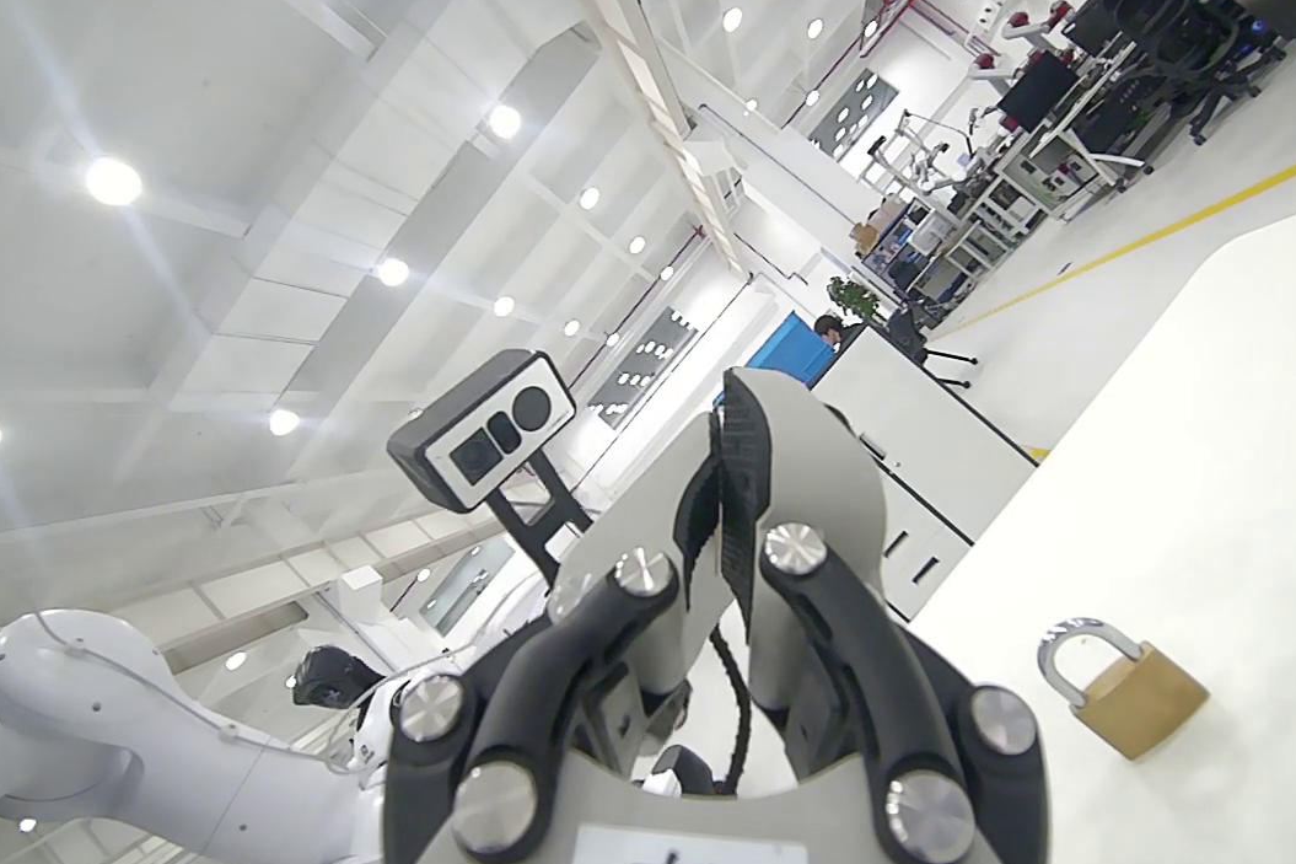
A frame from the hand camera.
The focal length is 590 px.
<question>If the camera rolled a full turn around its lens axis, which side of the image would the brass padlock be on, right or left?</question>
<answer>right</answer>
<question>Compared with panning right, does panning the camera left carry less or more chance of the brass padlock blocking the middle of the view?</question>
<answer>less</answer>
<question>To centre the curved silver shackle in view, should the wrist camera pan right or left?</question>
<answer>right</answer>
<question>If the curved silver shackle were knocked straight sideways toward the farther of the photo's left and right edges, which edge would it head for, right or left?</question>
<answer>left</answer>
